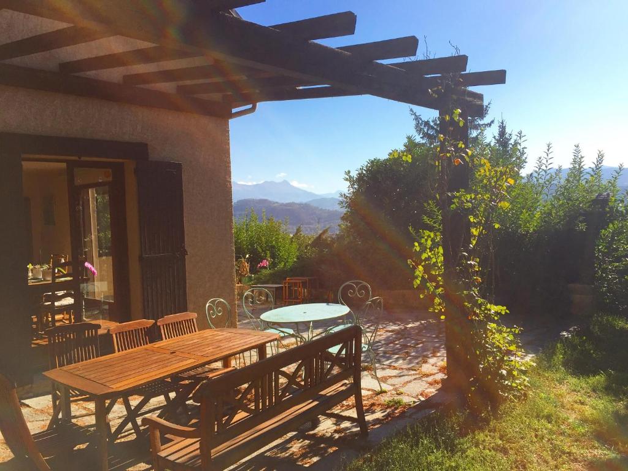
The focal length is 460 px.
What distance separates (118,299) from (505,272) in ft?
19.4

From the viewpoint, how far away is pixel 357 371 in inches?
133

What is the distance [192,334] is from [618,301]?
615 centimetres

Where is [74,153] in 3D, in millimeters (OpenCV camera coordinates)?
(-2459, -838, 4748)

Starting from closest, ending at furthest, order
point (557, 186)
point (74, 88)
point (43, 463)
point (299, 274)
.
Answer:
point (43, 463) < point (74, 88) < point (557, 186) < point (299, 274)

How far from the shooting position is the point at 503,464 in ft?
9.17

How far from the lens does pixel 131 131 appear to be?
5323 mm

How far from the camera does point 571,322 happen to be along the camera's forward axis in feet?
22.1

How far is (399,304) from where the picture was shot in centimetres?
831

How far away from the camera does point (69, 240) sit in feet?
31.6

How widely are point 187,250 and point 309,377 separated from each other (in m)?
3.43

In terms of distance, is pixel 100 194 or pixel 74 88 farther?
pixel 100 194

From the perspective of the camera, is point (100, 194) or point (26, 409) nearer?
point (26, 409)

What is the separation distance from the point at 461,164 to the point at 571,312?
4511mm

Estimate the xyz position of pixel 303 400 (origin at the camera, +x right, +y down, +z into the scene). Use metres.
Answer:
(-0.07, 1.03, 2.89)

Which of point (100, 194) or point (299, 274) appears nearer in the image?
point (100, 194)

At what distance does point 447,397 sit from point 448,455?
1118 millimetres

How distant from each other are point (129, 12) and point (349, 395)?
9.02ft

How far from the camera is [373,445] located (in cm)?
314

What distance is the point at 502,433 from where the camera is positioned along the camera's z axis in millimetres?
3204

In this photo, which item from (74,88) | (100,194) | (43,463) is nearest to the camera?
(43,463)

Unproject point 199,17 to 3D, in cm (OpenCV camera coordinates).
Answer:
(-65, -124, 264)

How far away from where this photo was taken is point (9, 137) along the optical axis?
4276 millimetres
